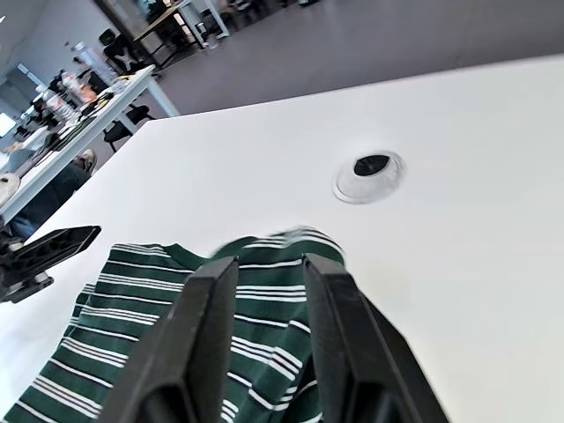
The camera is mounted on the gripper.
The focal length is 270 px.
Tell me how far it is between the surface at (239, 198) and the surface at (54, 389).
27.6 cm
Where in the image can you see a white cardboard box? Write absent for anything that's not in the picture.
absent
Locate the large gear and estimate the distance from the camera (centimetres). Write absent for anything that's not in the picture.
absent
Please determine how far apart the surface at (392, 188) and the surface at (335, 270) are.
17.1 cm
